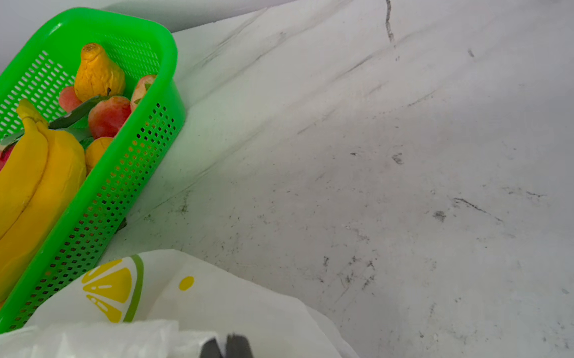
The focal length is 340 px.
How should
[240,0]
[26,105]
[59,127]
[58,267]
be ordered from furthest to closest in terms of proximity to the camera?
[240,0]
[59,127]
[26,105]
[58,267]

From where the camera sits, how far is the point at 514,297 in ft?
0.88

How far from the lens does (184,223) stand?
344 millimetres

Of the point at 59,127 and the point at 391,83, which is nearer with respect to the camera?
the point at 391,83

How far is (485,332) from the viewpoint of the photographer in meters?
0.26

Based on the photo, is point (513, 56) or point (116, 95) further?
point (116, 95)

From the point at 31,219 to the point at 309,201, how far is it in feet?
0.82

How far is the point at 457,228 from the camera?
0.958ft

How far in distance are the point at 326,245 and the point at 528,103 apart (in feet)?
0.65

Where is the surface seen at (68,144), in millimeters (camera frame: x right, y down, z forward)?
(-212, -31, 293)

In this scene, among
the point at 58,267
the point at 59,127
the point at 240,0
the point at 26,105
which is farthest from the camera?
the point at 240,0

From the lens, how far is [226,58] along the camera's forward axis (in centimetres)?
42.1

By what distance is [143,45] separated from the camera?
0.35 m

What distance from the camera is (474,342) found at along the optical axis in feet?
0.86

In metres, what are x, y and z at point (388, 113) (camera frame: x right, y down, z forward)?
(0.092, -0.059, 0.342)

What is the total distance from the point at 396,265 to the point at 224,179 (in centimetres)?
17.5

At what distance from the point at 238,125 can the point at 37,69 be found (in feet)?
0.96

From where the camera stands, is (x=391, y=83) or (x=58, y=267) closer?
(x=58, y=267)

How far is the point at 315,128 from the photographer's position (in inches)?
13.94

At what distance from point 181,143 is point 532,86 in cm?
33.3

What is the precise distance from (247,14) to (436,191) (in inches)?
12.21

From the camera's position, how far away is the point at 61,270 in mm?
290

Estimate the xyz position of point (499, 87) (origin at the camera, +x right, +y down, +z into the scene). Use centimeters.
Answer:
(17.7, -7.5, 32.9)
